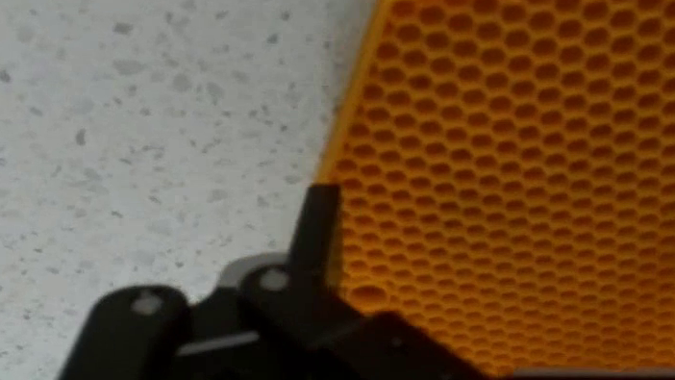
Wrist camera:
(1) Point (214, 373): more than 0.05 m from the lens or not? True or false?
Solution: true
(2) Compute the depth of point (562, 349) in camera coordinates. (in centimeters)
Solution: 20.3 cm
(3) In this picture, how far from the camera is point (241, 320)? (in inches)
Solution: 4.5 in
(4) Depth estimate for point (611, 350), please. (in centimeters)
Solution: 20.3 cm
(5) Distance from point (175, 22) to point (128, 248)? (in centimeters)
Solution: 7.0 cm
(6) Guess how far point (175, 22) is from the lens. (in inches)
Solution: 5.6 in
